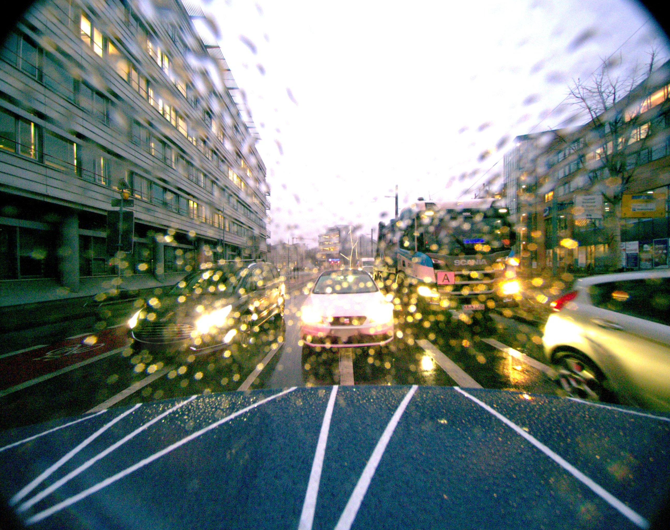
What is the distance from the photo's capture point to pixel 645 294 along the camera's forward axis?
2.04 m

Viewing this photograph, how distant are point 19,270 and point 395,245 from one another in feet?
49.9

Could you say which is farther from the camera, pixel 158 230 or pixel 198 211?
pixel 198 211

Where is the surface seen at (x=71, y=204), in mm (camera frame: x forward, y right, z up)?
(10607, -11924, 2830)

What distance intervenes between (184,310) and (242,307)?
0.97 metres

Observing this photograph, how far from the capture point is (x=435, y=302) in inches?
213

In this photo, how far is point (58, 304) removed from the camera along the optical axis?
1028 cm

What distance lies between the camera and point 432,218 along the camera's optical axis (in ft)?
18.0

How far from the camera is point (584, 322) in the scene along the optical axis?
240 cm

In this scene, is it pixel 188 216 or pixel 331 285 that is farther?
pixel 188 216

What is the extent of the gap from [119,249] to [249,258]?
2996 cm

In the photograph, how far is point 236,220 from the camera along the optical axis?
31.4 metres

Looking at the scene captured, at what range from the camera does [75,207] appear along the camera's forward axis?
35.4ft

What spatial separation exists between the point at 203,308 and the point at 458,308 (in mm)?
5250

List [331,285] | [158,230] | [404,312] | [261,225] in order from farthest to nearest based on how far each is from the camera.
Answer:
[261,225], [158,230], [404,312], [331,285]

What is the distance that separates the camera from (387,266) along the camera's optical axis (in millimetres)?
8731

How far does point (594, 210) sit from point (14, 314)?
121ft

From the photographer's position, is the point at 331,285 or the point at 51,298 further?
the point at 51,298

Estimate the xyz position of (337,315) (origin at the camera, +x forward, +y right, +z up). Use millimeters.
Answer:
(4133, 27, -842)

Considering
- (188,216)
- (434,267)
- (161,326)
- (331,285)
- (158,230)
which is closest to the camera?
(161,326)

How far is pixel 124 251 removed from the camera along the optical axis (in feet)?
35.4

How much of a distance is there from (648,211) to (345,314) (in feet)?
103

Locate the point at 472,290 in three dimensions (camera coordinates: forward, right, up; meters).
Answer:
(5.31, 3.07, -0.51)
